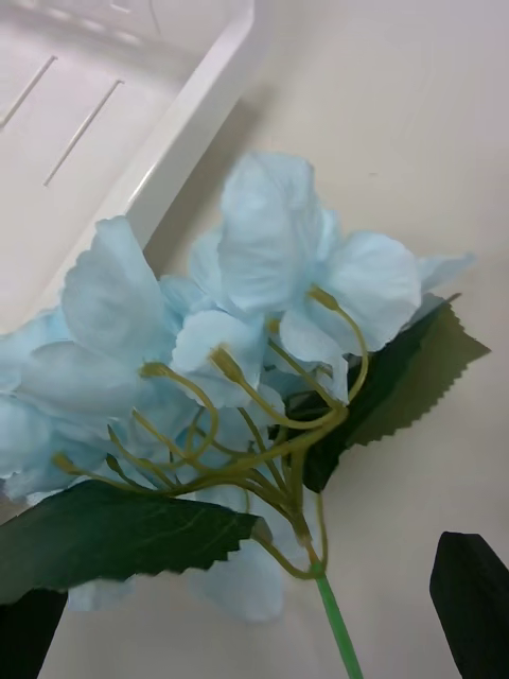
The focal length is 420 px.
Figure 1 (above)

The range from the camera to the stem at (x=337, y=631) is 16.3 cm.
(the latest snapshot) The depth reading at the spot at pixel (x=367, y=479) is 17.7 cm.
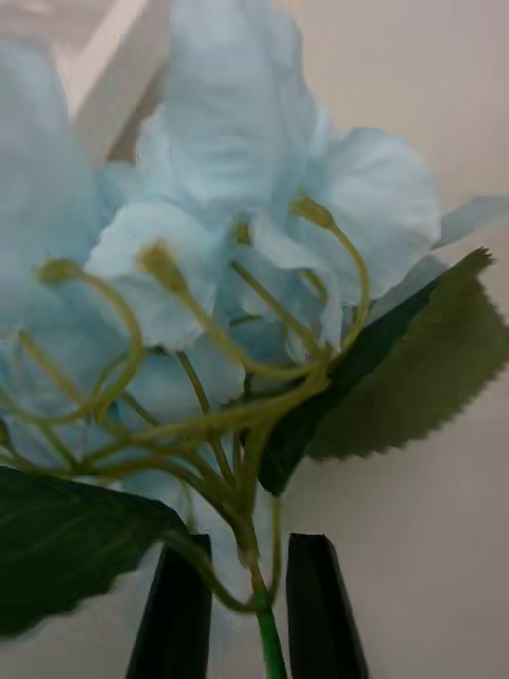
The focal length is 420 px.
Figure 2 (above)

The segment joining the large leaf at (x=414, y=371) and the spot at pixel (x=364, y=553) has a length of 6.1 cm.
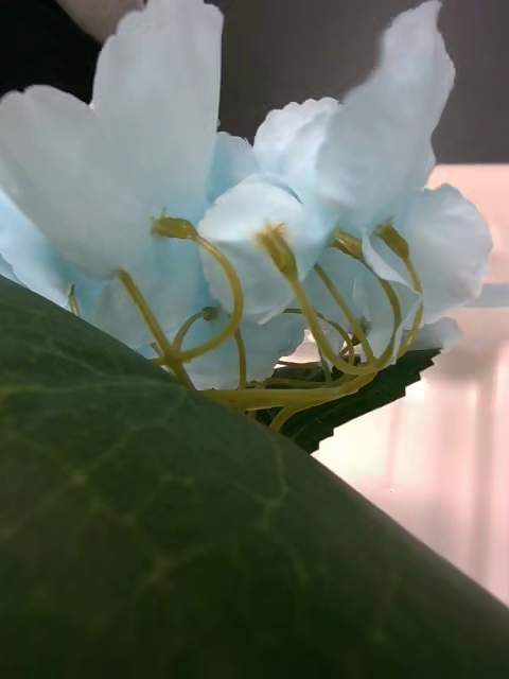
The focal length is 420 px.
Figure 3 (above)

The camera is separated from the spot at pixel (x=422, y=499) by 28.0 cm.
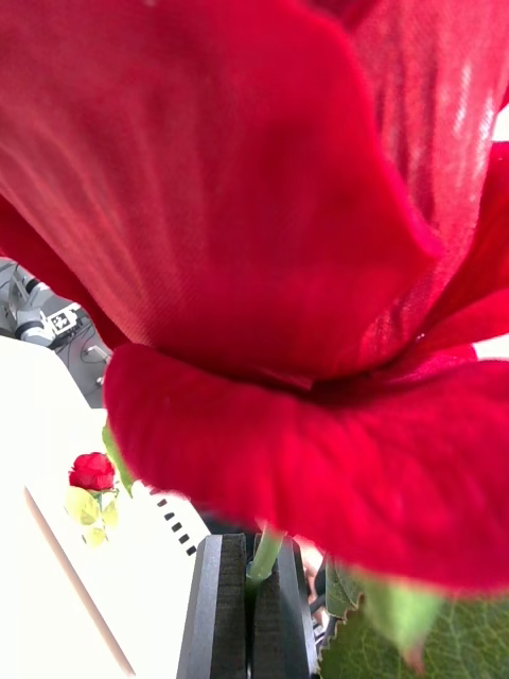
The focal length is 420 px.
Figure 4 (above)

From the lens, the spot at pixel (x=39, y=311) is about 207.4 cm away.
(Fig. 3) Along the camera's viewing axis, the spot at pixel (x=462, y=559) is 26.2 cm out.
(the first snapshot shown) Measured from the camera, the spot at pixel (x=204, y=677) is 16.4 cm away.
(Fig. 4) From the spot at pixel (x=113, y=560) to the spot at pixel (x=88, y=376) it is 311.3 cm.
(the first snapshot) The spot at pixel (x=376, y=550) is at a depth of 16.9 cm.
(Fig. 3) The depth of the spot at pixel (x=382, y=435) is 30.3 cm.
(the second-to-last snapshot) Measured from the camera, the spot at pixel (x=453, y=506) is 27.4 cm away.
